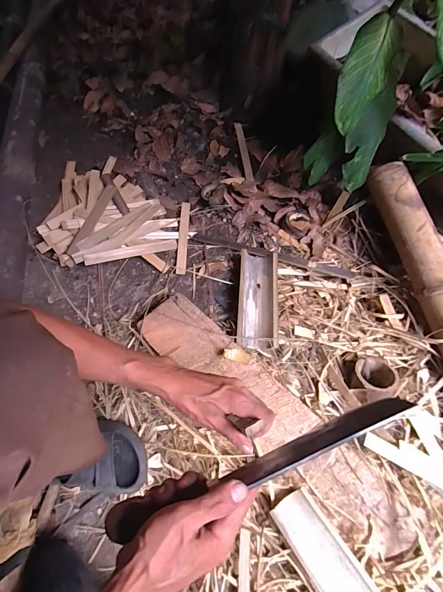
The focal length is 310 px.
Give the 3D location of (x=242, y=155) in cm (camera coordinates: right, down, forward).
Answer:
(5.8, -44.7, 95.5)

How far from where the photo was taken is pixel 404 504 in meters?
0.567

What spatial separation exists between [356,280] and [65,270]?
2.257 feet

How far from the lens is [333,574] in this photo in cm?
50.4

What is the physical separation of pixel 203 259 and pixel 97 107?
0.790 metres

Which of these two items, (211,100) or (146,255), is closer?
(146,255)

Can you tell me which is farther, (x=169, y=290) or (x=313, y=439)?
(x=169, y=290)

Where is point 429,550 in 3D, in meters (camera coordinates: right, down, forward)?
(0.283, 0.348, 0.525)

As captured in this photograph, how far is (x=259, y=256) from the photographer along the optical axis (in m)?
0.769

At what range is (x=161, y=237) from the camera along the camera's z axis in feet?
2.534

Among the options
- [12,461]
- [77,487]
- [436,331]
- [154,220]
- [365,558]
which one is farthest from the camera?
[154,220]

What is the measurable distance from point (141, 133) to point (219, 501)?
999mm

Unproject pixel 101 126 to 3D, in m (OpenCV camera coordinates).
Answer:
(-0.427, -0.602, 1.002)

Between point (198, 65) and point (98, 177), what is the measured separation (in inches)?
27.02

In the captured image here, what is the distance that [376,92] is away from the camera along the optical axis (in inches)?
23.36

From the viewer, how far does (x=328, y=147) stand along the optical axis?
71.5cm

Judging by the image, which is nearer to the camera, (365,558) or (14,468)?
(14,468)

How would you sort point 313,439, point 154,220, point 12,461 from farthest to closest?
point 154,220, point 313,439, point 12,461

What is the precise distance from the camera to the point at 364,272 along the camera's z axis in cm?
78.4

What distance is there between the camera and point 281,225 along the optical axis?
0.854m

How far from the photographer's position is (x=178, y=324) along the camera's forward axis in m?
0.647

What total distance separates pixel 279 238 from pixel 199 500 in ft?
2.133

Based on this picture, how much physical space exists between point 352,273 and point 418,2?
0.983m
